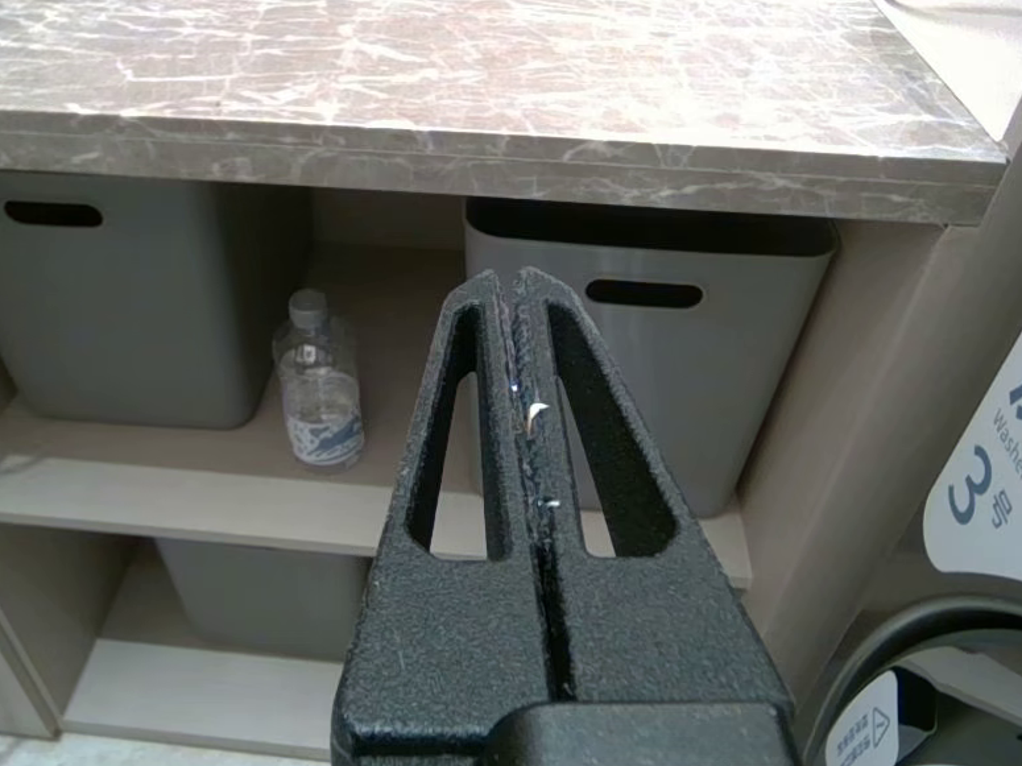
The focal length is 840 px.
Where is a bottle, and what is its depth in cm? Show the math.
Location: (314, 339)
Edges: (281, 387), (356, 374)
Apparent size = √((356 − 281)² + (387 − 374)²) = 76 px
True size ≈ 6.6 cm
Depth = focal length × true size ÷ apparent size = 840 × 6.6 ÷ 76 = 72.9 cm
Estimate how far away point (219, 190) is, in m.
0.670
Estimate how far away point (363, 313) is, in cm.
97.5
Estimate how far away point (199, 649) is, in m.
1.080
